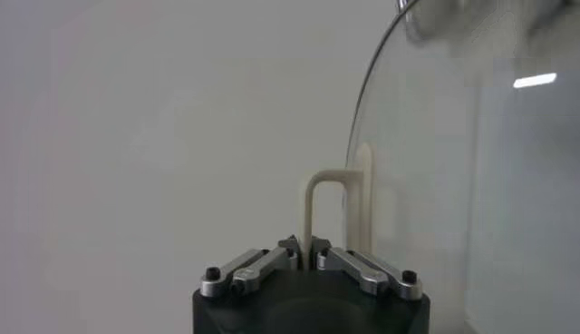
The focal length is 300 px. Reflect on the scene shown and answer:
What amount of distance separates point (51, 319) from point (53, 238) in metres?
0.18

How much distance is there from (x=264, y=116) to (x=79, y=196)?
1.393ft

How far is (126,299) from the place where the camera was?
631 mm

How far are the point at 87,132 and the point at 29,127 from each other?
0.419 ft

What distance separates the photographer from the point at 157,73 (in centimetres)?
57.8

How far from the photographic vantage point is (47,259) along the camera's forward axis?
0.64 m

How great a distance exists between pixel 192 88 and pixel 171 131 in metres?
0.09

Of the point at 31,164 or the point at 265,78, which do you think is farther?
the point at 31,164

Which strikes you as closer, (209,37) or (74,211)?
(209,37)

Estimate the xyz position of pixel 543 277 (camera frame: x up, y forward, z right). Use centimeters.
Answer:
(-14.8, 40.2, 34.3)

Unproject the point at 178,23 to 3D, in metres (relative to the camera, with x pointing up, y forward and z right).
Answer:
(0.277, 0.565, -0.215)

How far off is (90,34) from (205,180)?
1.187 ft

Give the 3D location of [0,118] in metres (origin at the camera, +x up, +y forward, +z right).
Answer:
(0.103, 0.615, -0.605)

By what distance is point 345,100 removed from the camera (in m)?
0.57

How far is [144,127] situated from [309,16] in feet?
1.27

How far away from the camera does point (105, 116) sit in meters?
0.59

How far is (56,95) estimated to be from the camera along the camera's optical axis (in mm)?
605

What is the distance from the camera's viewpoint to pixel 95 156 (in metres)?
0.61

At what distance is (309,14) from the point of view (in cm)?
56.1

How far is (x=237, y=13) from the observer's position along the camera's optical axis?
56.1 cm
